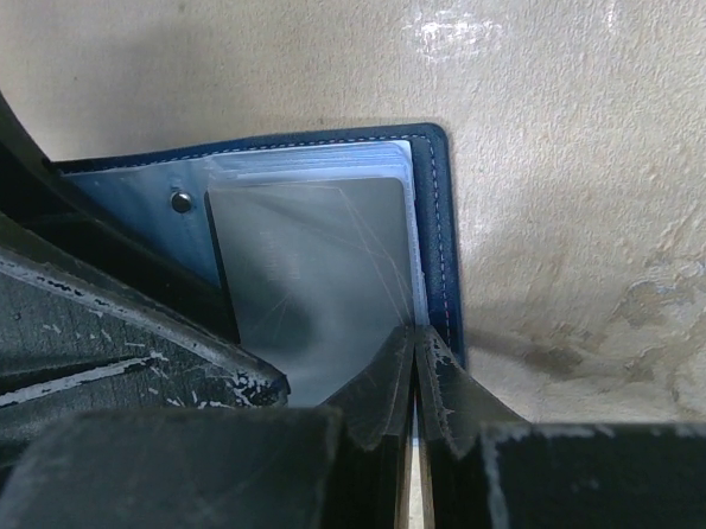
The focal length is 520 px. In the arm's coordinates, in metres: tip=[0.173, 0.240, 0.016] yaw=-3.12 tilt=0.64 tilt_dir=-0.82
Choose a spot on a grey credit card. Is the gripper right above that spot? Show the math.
Grey credit card: pixel (309, 235)
Where the gripper would land: (430, 327)
Gap right in the image ≈ -0.033 m
Gap up in the image ≈ 0.029 m
Image right, in the arm's axes = (cos(yaw), sin(yaw)) = (cos(-3.12), sin(-3.12)) = (-1.000, -0.022)
Image up, in the arm's axes = (-sin(yaw), cos(yaw)) = (0.022, -1.000)
Move = gap right * image right + gap up * image up = -0.033 * (-1.000, -0.022) + 0.029 * (0.022, -1.000) = (0.034, -0.028) m
New position = tip + move = (0.173, 0.240) + (0.034, -0.028) = (0.207, 0.212) m
Length of the move = sqrt(0.034^2 + (-0.028)^2) = 0.044 m
Lined up (within 0.02 m)? 0.044 >= 0.02, so no
